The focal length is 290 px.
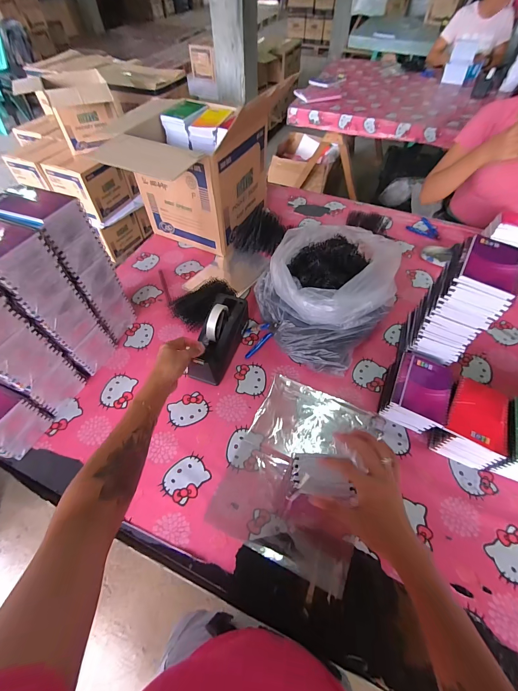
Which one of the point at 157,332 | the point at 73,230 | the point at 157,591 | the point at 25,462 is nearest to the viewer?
the point at 73,230

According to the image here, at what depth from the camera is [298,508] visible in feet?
1.783

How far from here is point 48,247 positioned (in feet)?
1.594

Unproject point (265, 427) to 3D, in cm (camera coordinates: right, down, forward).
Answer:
(1.5, 17.6, 62.9)

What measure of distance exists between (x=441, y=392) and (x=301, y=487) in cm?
35.8

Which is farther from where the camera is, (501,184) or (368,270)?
(501,184)

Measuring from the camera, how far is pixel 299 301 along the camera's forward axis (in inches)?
22.95

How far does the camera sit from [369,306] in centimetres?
63.7

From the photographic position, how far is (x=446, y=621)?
0.321 metres

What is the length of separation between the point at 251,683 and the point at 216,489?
11.05 inches

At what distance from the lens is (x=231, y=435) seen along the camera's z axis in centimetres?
62.0

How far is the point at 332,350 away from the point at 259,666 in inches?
20.66

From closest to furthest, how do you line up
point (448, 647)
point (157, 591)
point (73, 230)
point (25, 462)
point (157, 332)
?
point (448, 647) → point (73, 230) → point (25, 462) → point (157, 332) → point (157, 591)

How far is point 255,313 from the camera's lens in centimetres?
80.9

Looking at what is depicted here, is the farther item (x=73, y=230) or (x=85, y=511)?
(x=73, y=230)

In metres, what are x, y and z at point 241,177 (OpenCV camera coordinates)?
(-0.053, -0.498, 0.866)

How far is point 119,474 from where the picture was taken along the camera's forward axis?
0.384m

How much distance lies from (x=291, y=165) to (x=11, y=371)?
2.336 m

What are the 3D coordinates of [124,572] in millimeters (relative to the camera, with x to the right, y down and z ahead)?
(-568, 962, 1238)

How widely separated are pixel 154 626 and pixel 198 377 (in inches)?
47.87

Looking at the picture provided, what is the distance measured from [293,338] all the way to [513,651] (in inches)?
24.01

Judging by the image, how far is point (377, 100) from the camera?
1.878 metres

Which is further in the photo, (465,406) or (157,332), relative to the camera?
(157,332)
